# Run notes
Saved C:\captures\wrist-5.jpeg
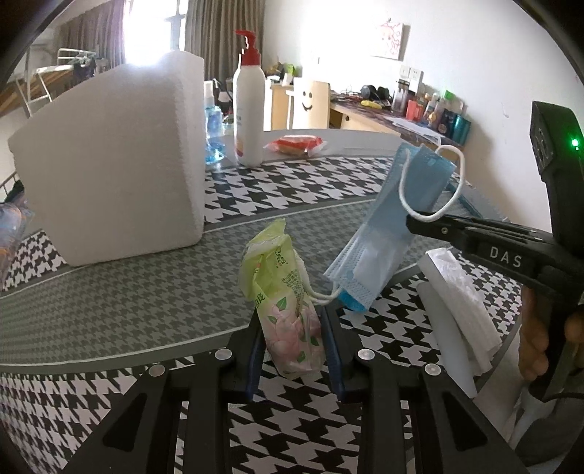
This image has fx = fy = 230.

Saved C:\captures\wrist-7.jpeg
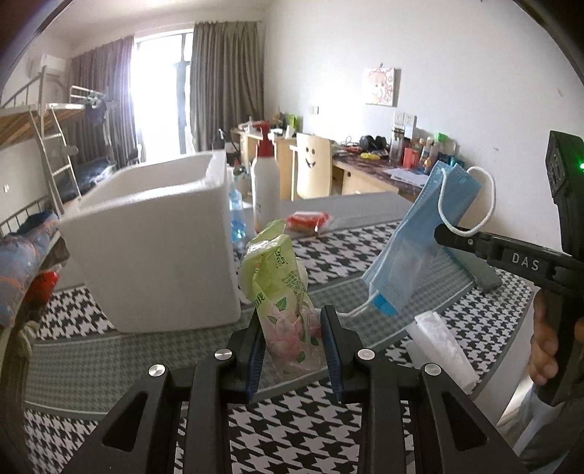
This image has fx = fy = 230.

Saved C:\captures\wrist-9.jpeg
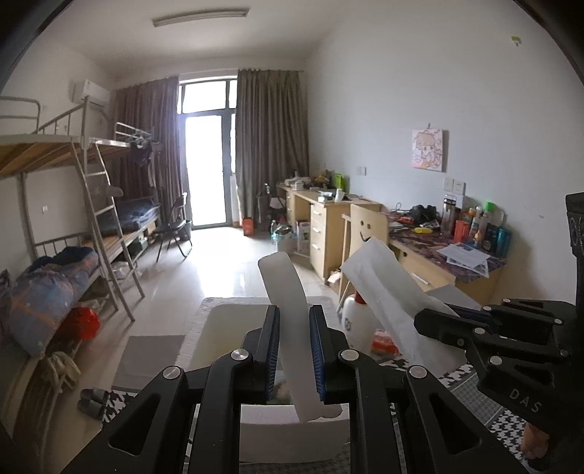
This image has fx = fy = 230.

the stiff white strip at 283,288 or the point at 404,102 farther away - The point at 404,102
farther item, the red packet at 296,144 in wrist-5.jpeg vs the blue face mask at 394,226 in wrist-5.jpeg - The red packet
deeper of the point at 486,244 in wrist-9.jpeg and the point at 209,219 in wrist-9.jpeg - The point at 209,219 in wrist-9.jpeg
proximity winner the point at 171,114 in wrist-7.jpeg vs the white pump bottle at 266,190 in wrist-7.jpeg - The white pump bottle at 266,190 in wrist-7.jpeg
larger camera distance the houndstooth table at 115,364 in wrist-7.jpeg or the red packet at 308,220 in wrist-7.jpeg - The red packet
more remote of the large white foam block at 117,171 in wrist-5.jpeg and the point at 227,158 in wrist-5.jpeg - The point at 227,158 in wrist-5.jpeg
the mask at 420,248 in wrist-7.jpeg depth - 19 cm
